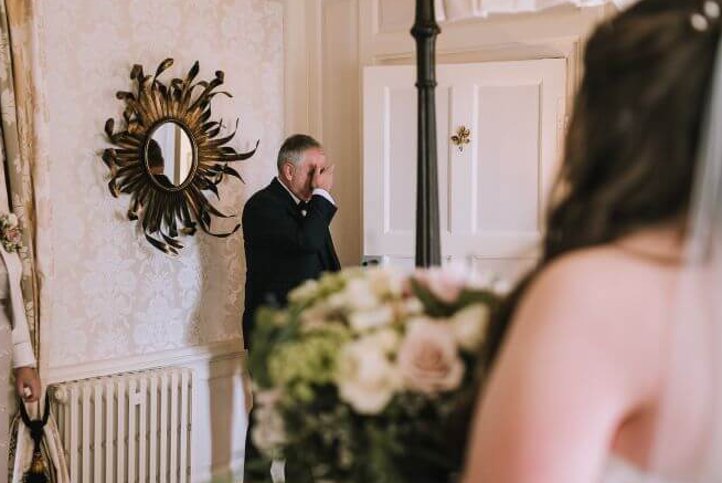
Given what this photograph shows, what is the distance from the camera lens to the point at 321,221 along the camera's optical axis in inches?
164

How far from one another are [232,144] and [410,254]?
1.02 metres

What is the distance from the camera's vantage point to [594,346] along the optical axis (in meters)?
1.02

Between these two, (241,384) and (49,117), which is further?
(241,384)

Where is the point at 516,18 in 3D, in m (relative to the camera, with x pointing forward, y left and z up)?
(4.45, -0.71, 1.02)

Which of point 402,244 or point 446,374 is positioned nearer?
point 446,374

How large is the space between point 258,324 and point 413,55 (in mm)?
3518

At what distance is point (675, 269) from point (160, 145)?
340cm

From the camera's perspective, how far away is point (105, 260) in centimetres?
405

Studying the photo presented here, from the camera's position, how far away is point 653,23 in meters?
1.14

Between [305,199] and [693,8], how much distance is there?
325 centimetres

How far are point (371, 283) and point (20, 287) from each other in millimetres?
2237

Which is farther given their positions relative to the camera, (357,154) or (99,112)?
(357,154)

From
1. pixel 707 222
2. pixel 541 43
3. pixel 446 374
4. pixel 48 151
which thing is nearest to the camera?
pixel 707 222

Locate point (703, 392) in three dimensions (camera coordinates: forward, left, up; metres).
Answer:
(1.09, -0.39, -0.17)

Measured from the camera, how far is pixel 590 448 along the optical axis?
39.9 inches

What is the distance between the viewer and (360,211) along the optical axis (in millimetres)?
4943

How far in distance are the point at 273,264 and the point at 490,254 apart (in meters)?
1.02

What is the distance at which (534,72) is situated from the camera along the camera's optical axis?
4.34 metres

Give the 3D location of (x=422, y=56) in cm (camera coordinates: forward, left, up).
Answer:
(230, -15, 44)

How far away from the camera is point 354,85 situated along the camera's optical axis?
16.3 ft

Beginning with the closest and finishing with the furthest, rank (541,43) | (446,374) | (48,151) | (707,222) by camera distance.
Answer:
(707,222) < (446,374) < (48,151) < (541,43)

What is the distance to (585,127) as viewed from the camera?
1.17 meters
